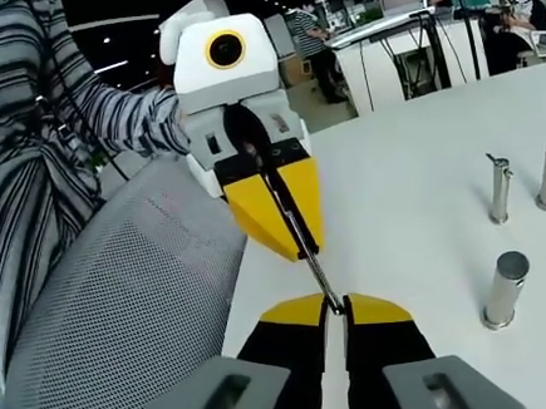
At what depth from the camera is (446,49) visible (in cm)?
139.8

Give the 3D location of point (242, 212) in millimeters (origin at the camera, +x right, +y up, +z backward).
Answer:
(-14, -4, -125)

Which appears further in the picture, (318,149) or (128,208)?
(318,149)

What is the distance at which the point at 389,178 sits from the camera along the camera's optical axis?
303mm

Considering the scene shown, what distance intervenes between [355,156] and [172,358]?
1.186 feet

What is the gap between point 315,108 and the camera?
11.508 feet

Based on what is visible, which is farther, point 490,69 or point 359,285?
point 490,69

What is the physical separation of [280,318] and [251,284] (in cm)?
18.9

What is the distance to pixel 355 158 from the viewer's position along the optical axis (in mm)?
377

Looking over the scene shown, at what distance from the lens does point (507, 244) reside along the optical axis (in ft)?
0.502

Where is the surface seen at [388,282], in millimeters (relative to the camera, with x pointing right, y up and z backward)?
(92, -67, -197)

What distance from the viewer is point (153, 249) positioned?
0.273 m

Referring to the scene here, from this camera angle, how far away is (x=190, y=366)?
8.59 inches

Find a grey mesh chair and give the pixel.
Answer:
(129, 286)

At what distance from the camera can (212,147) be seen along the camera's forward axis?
0.533 feet

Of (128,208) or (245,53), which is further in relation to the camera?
(128,208)

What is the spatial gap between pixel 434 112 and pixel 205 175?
0.415 metres

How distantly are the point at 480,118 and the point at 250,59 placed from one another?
0.359 m
